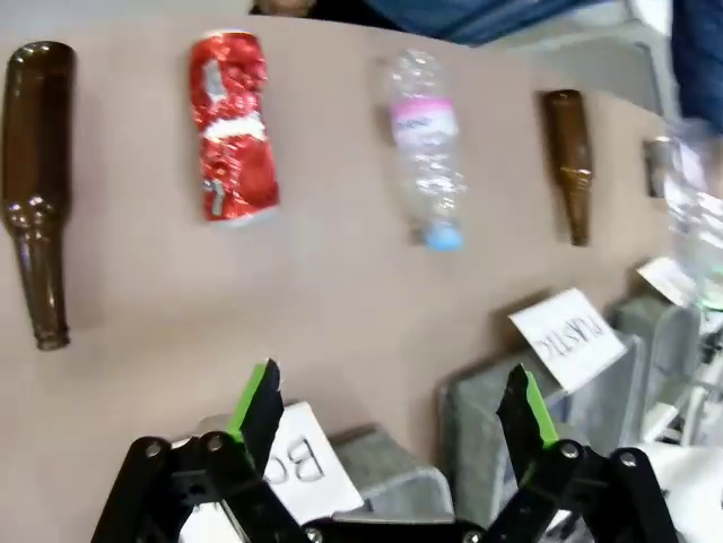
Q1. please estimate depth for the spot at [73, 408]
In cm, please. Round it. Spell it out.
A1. twenty-four centimetres

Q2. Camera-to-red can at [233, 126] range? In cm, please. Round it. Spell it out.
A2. twenty-four centimetres

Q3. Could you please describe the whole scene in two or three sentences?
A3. Several empty drink containers, including brown glass bottles, a crumpled red can and a clear plastic bottle with a blue cap, lie spread out on a beige-brown surface. Grey bins with handwritten white paper labels, one reading "PLASTIC", stand near the lower right. A black gripper with green-edged fingers reaches in from the bottom of the picture.

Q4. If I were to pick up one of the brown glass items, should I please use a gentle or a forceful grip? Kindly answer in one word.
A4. Gentle

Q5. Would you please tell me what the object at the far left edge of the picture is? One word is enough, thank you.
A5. Bottle

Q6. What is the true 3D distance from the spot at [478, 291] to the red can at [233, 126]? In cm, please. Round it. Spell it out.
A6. twenty-nine centimetres

